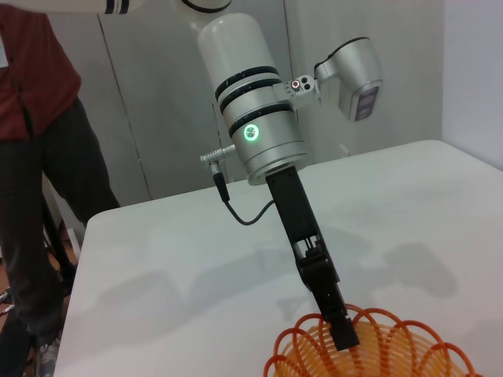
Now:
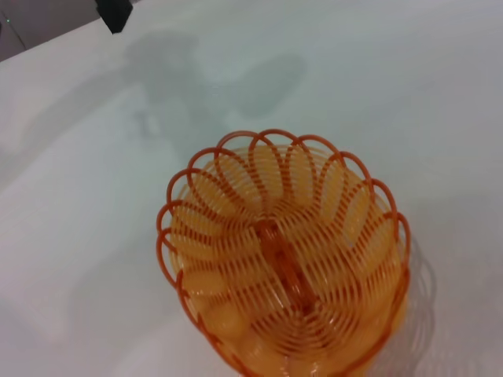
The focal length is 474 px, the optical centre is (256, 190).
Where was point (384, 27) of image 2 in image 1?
[486, 237]
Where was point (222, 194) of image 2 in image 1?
[320, 361]
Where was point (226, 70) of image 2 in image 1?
[333, 244]
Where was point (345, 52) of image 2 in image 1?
[447, 251]
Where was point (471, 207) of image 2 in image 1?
out of view
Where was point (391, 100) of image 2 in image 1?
[490, 307]
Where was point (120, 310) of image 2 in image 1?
out of view
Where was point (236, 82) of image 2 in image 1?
[340, 257]
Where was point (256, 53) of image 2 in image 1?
[362, 235]
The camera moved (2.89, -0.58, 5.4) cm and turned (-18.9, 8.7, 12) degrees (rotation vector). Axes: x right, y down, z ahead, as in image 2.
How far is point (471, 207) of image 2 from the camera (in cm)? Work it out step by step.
Same point in image 1: out of view, so can't triangulate
Depth by eye: about 32.7 cm
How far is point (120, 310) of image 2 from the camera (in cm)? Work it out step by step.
Same point in image 1: out of view, so can't triangulate
Depth by eye: about 32.4 cm
